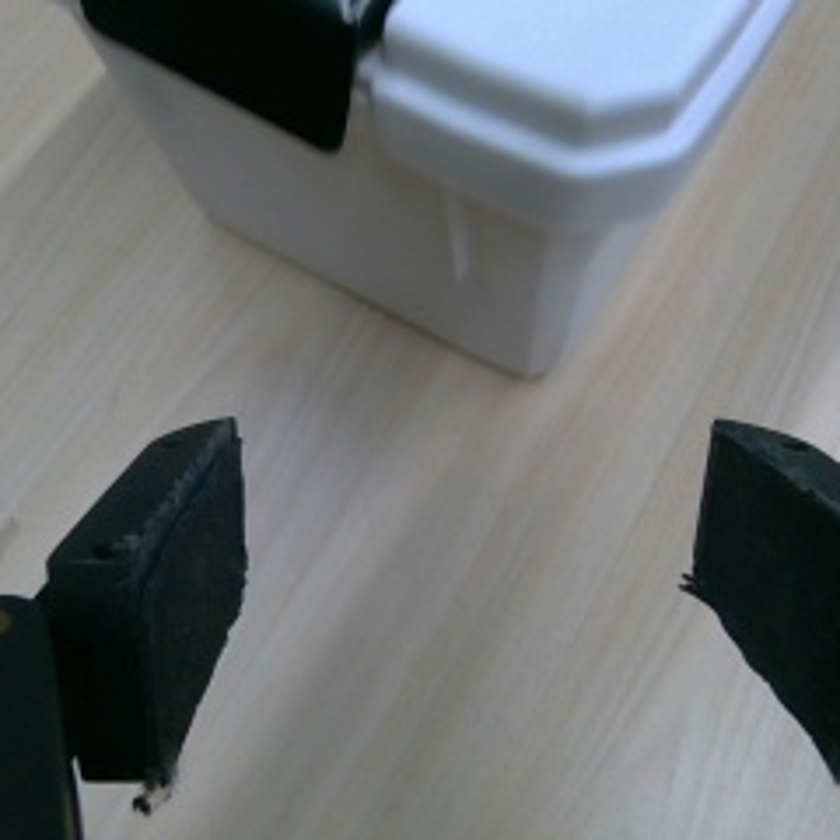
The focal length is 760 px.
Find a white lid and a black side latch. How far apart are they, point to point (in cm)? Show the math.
White lid: pixel (551, 99), depth ≈ 12.9 cm
Black side latch: pixel (267, 50), depth ≈ 14.4 cm
Gap in the image plane ≈ 5.4 cm
Depth gap = 14.4 − 12.9 = 1.5 cm
Straight-line distance = √(gap in the image plane² + depth gap²) = √(5.4² + 1.5²) = 5.6 cm
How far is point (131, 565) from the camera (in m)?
0.069
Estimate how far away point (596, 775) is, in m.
0.221
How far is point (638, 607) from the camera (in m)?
0.235
